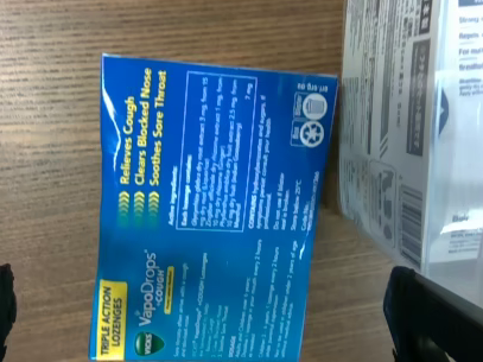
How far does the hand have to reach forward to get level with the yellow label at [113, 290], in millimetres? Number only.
28
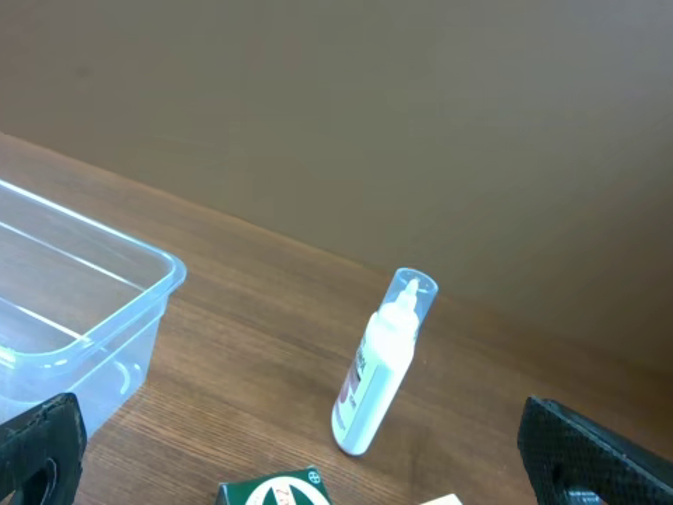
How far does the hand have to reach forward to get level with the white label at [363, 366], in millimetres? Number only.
180
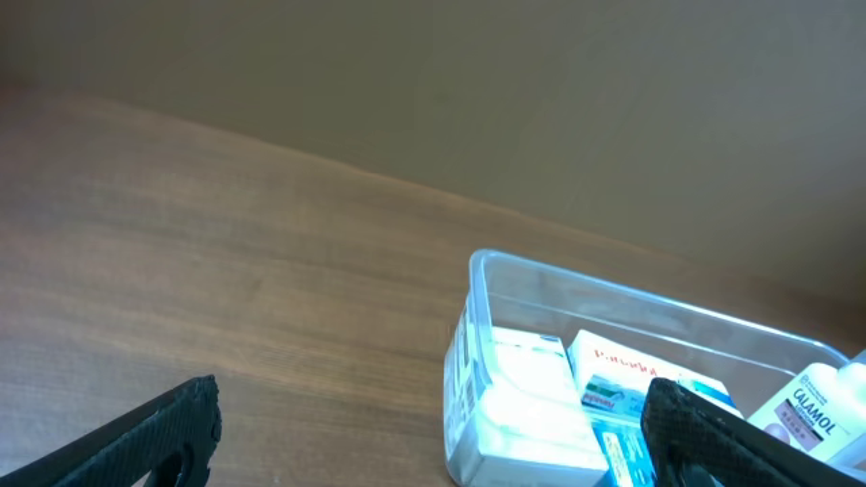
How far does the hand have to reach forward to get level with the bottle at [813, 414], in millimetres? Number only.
151
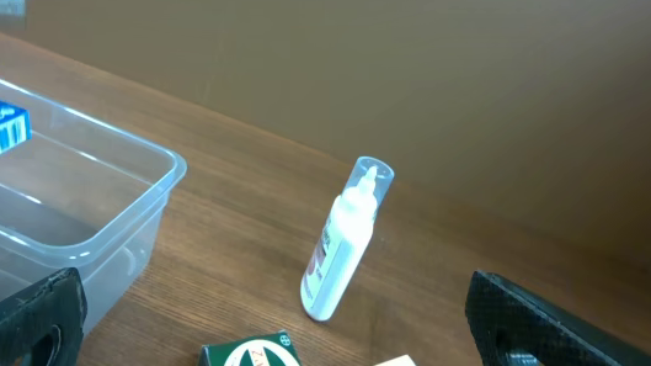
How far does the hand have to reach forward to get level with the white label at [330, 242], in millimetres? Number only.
179
